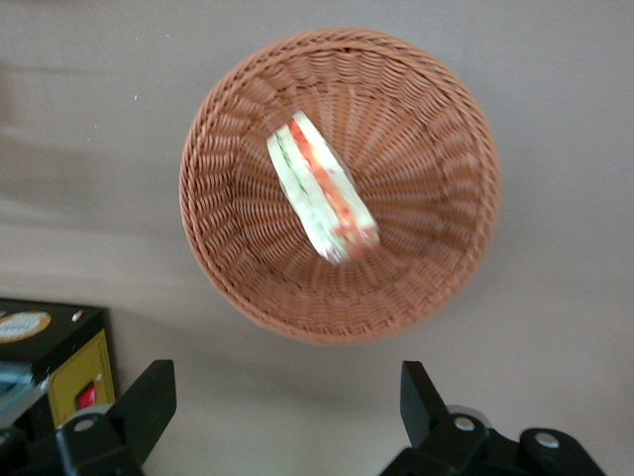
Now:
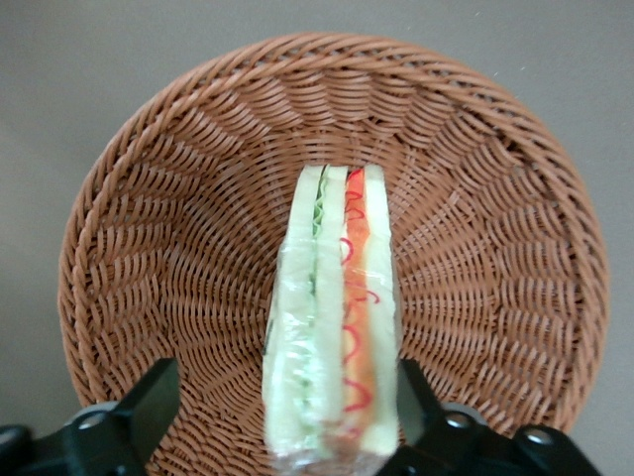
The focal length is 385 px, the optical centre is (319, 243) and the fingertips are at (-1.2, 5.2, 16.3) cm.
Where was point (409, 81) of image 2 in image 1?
[275, 64]
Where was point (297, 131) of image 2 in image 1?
[252, 126]
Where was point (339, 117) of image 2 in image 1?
[264, 103]
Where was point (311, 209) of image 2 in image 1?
[281, 157]
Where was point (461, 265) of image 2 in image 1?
[385, 123]
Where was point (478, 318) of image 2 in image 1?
[418, 143]
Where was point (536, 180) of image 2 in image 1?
[372, 54]
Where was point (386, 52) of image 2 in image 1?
[254, 61]
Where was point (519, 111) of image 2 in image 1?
[334, 32]
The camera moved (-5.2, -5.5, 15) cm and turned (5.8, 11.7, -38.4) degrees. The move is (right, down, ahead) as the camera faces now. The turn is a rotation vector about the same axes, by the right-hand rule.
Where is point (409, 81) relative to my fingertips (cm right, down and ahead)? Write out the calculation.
Same point in image 1: (275, 64)
Lens distortion: small
With the camera's turn undone = (275, 64) rotated by (-5.8, -11.7, 38.4) degrees = (309, 91)
Disparity in x = 309 - 409 = -100 px
Pixels from centre = 309 - 319 = -10 px
Depth = (focal length · move right - pixels from centre · move ahead) / disparity = (385 · (-5.2) - (-10) · 15) / (-100) = (-2002 - (-150)) / (-100) = -1852 / (-100) = 18.5 cm
Right of the camera = (x - centre x) · depth / focal length = (409 - 319) · 18.5 / 385 = 4.3 cm
Down from the camera = (y - centre y) · depth / focal length = (81 - 243) · 18.5 / 385 = -7.8 cm
Offset = (right, down, depth) - fingertips = (4.3, -7.8, 18.5) - (-1.2, 5.2, 16.3) = (5.5, -13.0, 2.2) cm
Between the fingers? no
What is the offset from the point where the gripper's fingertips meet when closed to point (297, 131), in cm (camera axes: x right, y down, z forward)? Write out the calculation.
Same point in image 1: (252, 126)
Lens distortion: small
With the camera's turn undone = (252, 126) rotated by (-5.8, -11.7, 38.4) degrees = (254, 120)
Disparity in x = 254 - 297 = -43 px
Pixels from centre = 254 - 319 = -65 px
Depth = (focal length · move right - pixels from centre · move ahead) / disparity = (385 · (-5.2) - (-65) · 15) / (-43) = (-2002 - (-975)) / (-43) = -1027 / (-43) = 23.9 cm
Right of the camera = (x - centre x) · depth / focal length = (297 - 319) · 23.9 / 385 = -1.4 cm
Down from the camera = (y - centre y) · depth / focal length = (131 - 243) · 23.9 / 385 = -7.0 cm
Offset = (right, down, depth) - fingertips = (-1.4, -7.0, 23.9) - (-1.2, 5.2, 16.3) = (-0.2, -12.2, 7.6) cm
Between the fingers? no
